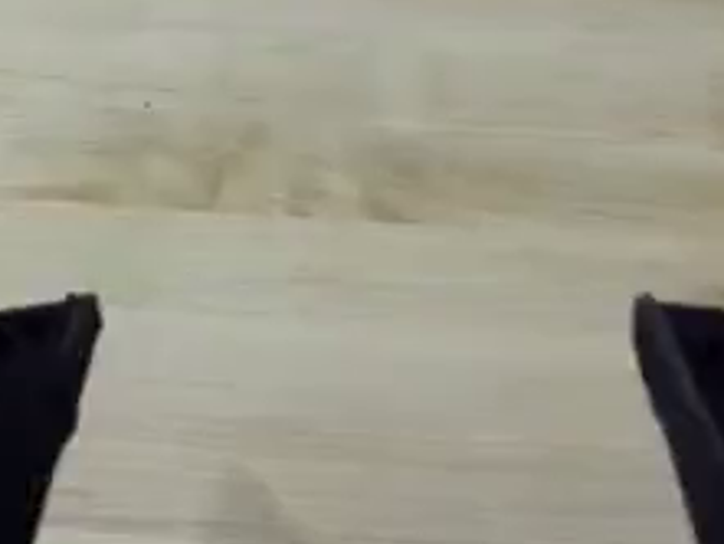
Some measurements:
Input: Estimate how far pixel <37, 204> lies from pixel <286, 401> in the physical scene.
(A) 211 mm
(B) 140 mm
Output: B
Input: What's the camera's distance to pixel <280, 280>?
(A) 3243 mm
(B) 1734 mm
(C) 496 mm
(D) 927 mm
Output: C
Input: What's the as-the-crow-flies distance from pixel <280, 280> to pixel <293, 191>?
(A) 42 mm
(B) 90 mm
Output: A
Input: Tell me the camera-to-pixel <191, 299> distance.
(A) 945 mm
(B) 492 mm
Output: B
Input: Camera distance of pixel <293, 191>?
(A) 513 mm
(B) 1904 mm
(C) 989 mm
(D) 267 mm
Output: A
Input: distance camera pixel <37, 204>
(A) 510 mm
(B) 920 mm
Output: A
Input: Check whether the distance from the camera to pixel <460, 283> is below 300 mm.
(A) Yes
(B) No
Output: B
